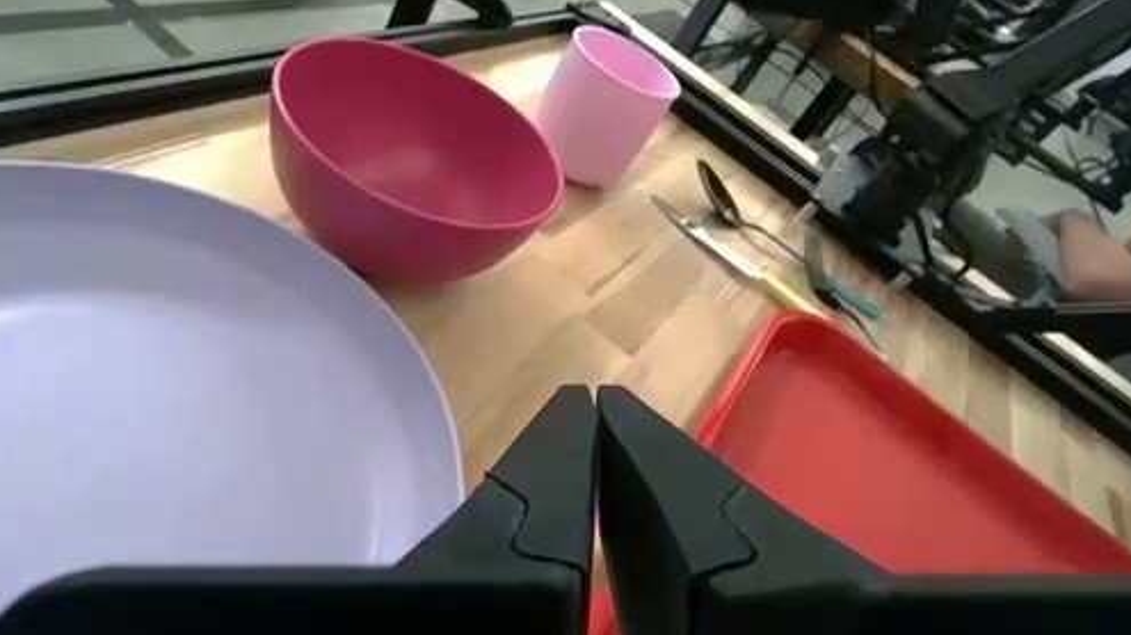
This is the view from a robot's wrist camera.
<question>Could the gripper sweep through the whole right half of the photo and hit the part of the lavender plate at (115, 384)?</question>
<answer>No</answer>
<question>The lavender plate at (115, 384) gets reached by a sideways scan starting at the image centre if the scan goes which way, right or left?</question>
<answer>Left</answer>
